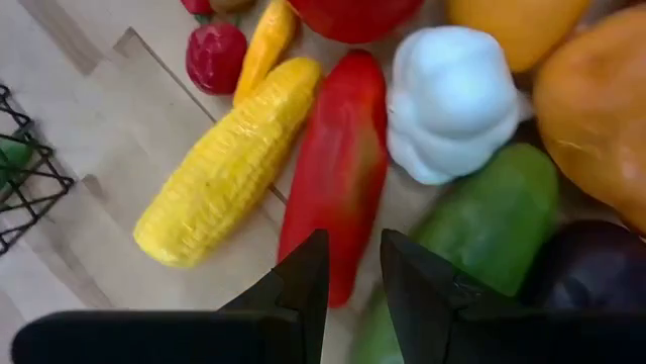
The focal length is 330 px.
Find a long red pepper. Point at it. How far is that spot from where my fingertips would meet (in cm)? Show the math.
Where the fingertips would meet: pixel (356, 242), depth: about 11.0 cm
Long red pepper: pixel (338, 173), depth: about 13.9 cm
Forward = object depth - fingertip depth = 13.9 - 11.0 = 2.9 cm
Right of the fingertips: about -0.5 cm
Down from the fingertips: about -2.4 cm
Total distance = sqrt(forward^2 + right^2 + down^2) = sqrt(2.9^2 + (-0.5)^2 + (-2.4)^2) = 3.8 cm
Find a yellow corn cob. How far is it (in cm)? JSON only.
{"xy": [227, 166], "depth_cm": 14.6}
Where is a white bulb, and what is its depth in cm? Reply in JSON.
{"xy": [450, 101], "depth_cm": 10.9}
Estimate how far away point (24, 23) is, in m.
0.207
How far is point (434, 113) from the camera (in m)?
0.113
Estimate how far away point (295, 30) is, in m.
0.170
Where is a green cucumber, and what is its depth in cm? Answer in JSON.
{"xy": [485, 228], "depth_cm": 12.4}
